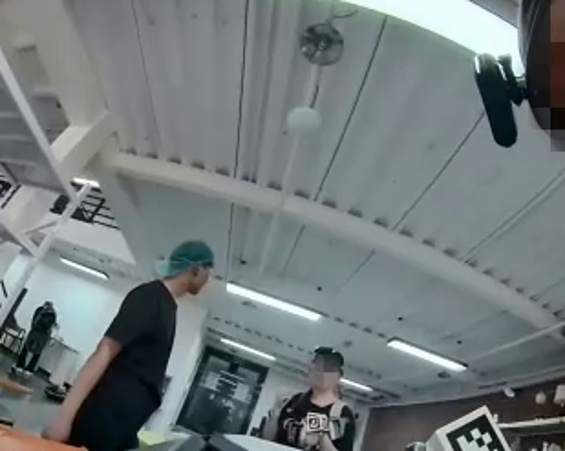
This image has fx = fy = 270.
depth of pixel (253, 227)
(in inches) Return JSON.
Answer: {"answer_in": 121.2}
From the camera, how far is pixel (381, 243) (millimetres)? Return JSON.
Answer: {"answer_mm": 2484}
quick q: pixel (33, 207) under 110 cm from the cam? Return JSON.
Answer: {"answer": false}
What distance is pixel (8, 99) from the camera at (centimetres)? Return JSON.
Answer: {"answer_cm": 90.2}
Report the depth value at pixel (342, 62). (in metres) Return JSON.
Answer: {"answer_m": 1.707}
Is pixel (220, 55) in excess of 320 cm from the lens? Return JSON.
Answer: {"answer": false}
